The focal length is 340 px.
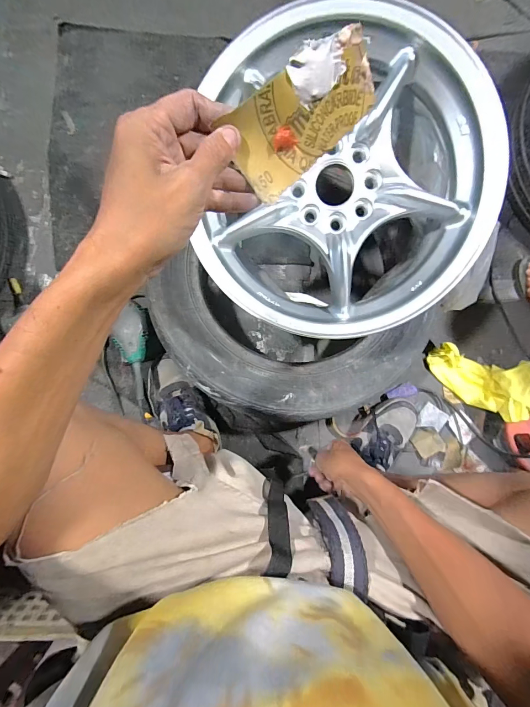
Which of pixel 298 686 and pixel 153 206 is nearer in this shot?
pixel 153 206

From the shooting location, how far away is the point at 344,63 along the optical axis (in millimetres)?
228

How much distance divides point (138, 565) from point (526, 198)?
3.198ft

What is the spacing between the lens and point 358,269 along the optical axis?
772 mm

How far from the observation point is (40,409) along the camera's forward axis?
216 mm

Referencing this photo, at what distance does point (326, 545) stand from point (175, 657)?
18.8cm

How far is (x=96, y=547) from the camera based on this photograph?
0.286 meters

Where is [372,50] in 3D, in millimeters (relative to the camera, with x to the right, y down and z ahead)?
(138, -387, 430)

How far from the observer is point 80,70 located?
0.789m

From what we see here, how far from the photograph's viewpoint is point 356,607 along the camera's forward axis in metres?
0.307

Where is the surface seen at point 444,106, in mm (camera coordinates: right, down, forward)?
(233, -320, 437)

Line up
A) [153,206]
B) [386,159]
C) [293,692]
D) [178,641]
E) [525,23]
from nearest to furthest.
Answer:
[153,206], [293,692], [178,641], [386,159], [525,23]

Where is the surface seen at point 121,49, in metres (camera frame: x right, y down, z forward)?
(-0.335, -0.708, 0.783)

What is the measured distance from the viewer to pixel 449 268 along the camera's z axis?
0.451 metres

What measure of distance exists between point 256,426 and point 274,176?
1.820 feet

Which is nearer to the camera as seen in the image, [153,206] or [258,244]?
[153,206]

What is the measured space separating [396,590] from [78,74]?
3.785 ft

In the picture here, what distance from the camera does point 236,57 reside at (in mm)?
411

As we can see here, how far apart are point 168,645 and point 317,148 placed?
378mm

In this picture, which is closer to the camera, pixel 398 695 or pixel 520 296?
pixel 398 695

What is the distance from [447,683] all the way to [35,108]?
1187 millimetres

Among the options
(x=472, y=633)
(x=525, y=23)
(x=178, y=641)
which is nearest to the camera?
(x=178, y=641)

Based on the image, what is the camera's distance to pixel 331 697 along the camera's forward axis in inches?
8.29
